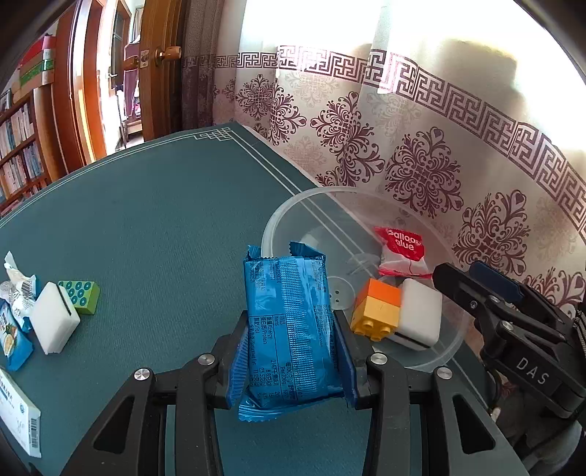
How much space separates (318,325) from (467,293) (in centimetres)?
8.7

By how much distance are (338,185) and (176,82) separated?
2.866ft

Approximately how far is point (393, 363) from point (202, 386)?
69mm

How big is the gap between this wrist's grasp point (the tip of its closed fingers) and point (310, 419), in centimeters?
8.4

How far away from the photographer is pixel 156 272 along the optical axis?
188 millimetres

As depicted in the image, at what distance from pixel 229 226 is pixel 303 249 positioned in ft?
0.44

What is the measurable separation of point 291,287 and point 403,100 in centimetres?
23.5

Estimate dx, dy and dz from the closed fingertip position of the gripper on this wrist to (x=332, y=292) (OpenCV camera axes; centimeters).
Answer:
(3.5, -0.3, 7.5)

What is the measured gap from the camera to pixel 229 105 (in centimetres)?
64.4

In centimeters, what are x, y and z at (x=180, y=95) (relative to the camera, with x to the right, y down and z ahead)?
(-47.4, -67.4, 66.5)

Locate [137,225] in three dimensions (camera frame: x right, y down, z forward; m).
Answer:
(-0.186, -0.038, 0.219)

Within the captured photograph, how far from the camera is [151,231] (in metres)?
0.22

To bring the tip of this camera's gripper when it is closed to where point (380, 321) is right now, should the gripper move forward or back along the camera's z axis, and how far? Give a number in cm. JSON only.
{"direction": "forward", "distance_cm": 3.0}

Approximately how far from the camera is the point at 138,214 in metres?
0.23

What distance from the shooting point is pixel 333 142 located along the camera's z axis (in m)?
0.39

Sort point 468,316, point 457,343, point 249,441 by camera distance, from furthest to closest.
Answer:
point 468,316, point 457,343, point 249,441

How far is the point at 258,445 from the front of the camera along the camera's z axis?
11.5 cm

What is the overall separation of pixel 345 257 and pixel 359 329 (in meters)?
0.09

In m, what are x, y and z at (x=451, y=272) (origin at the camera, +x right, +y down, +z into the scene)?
(0.096, 0.009, 0.115)

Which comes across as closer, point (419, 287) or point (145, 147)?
point (419, 287)

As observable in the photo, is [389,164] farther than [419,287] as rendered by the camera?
Yes

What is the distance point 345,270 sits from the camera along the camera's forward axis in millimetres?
226

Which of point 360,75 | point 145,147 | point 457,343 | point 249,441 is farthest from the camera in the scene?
point 145,147

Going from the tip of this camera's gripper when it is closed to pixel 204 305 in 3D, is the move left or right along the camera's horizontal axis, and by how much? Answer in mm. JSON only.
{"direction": "left", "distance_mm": 77}

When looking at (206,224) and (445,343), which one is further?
(206,224)

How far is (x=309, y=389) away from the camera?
0.296 ft

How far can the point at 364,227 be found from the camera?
10.88 inches
